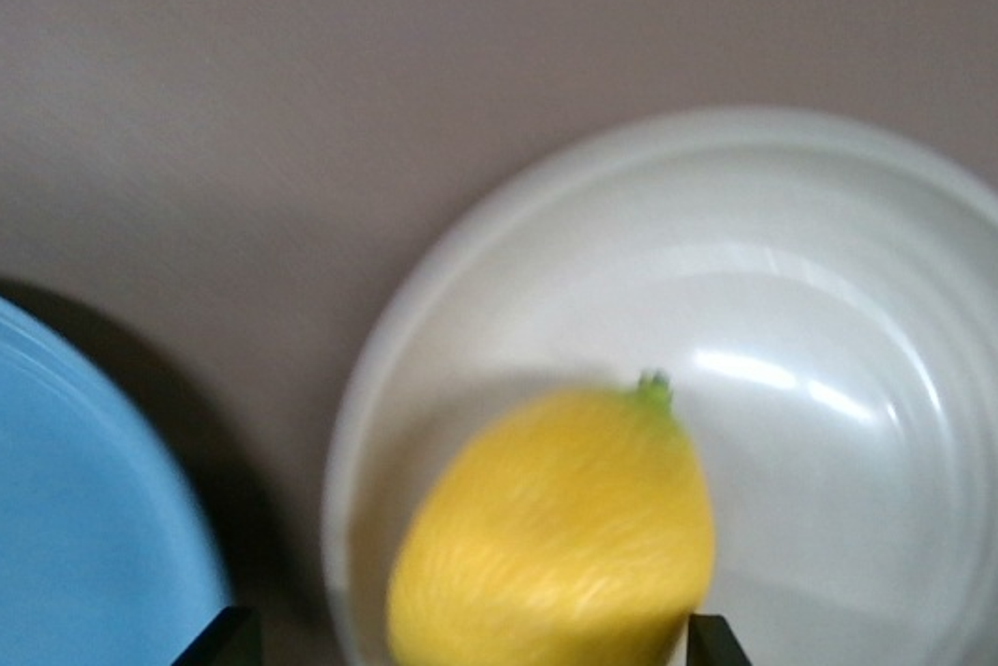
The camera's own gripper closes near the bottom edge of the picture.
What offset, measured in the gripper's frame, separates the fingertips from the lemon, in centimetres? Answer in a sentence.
It's 2 cm to the right, 3 cm up and 2 cm back.
